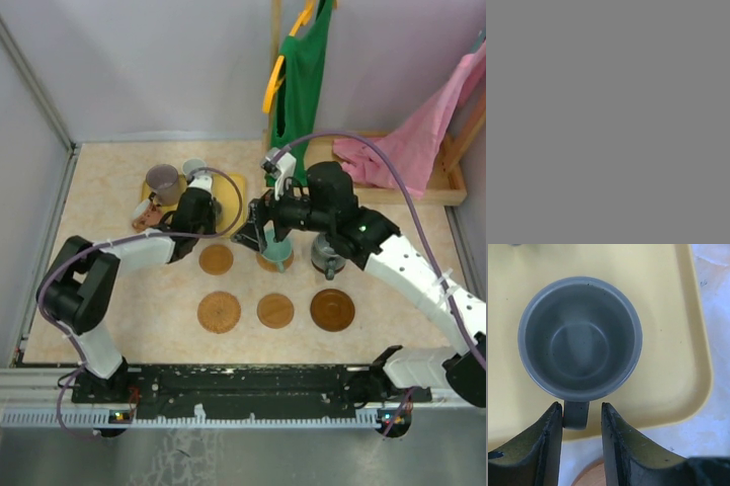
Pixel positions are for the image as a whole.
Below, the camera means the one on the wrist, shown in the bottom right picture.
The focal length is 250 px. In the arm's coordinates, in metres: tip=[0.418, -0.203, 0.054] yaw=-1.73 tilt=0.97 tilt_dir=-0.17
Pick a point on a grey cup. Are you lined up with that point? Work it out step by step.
Grey cup: pixel (579, 346)
Going straight down, the gripper lands at: (582, 409)
Gap right in the image ≈ -0.002 m
Gap up in the image ≈ 0.039 m
Image right, in the arm's axes = (cos(yaw), sin(yaw)) = (cos(-1.73), sin(-1.73)) = (-0.159, -0.987)
Image up, in the arm's axes = (-sin(yaw), cos(yaw)) = (0.987, -0.159)
Move = gap right · image right + gap up · image up = -0.002 · (-0.159, -0.987) + 0.039 · (0.987, -0.159) = (0.039, -0.004) m
Goal = tip + move = (0.418, -0.203) + (0.039, -0.004) = (0.457, -0.207) m
Distance to move = √(0.039² + (-0.004)²) = 0.039 m
Lined up (within 0.02 m)? 0.039 ≥ 0.02, so no
